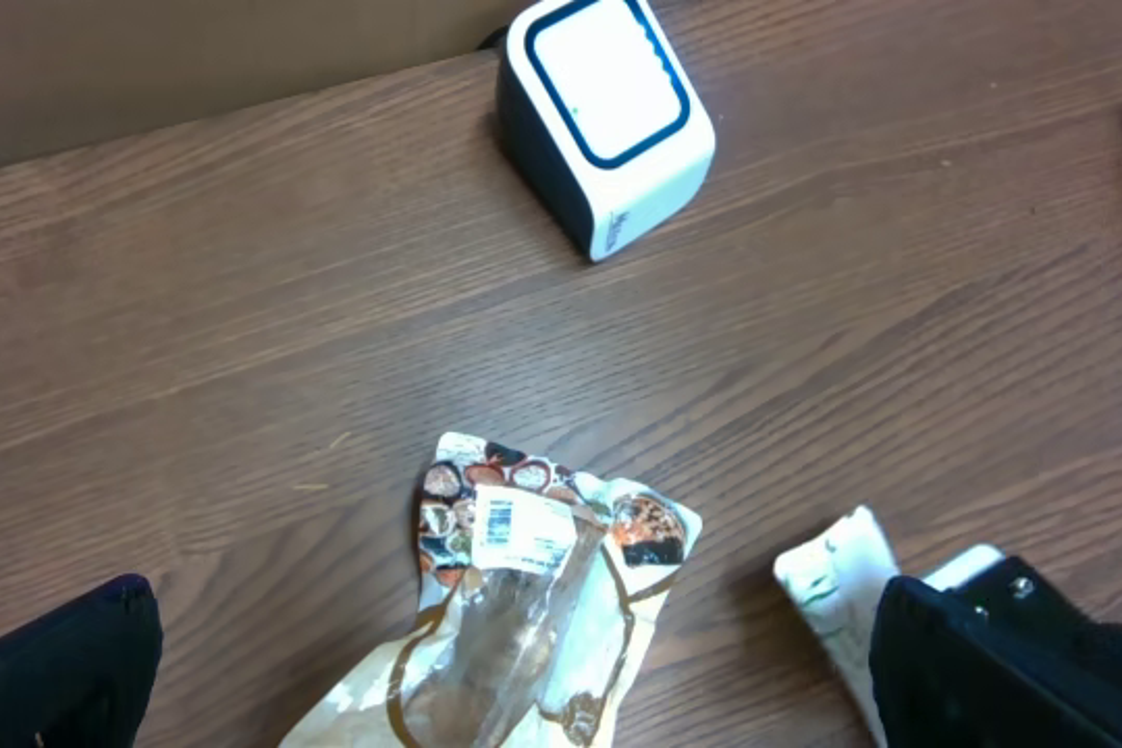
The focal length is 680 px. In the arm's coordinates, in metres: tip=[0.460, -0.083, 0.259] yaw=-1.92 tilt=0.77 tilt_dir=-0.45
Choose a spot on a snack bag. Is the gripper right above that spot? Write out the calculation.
Snack bag: at (555, 547)
Where the gripper would land: (451, 598)
Offset right in the image ≈ 0.048 m
Offset up in the image ≈ 0.024 m
Image right, in the arm's axes = (cos(yaw), sin(yaw)) = (cos(-1.92), sin(-1.92)) = (-0.342, -0.940)
Image up, in the arm's axes = (-sin(yaw), cos(yaw)) = (0.940, -0.342)
Move = offset right × image right + offset up × image up = 0.048 × (-0.342, -0.940) + 0.024 × (0.940, -0.342) = (0.006, -0.053) m
New position = tip + move = (0.460, -0.083) + (0.006, -0.053) = (0.466, -0.136) m
Length of the move = √(0.006² + (-0.053)²) = 0.053 m
Lined up (within 0.02 m)? 0.053 ≥ 0.02, so no
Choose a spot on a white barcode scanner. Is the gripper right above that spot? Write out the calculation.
White barcode scanner: at (607, 127)
Where the gripper would land: (451, 598)
Offset right in the image ≈ 0.071 m
Offset up in the image ≈ 0.234 m
Image right, in the arm's axes = (cos(yaw), sin(yaw)) = (cos(-1.92), sin(-1.92)) = (-0.342, -0.940)
Image up, in the arm's axes = (-sin(yaw), cos(yaw)) = (0.940, -0.342)
Move = offset right × image right + offset up × image up = 0.071 × (-0.342, -0.940) + 0.234 × (0.940, -0.342) = (0.196, -0.147) m
New position = tip + move = (0.460, -0.083) + (0.196, -0.147) = (0.656, -0.230) m
Length of the move = √(0.196² + (-0.147)²) = 0.245 m
Lined up (within 0.02 m)? 0.245 ≥ 0.02, so no
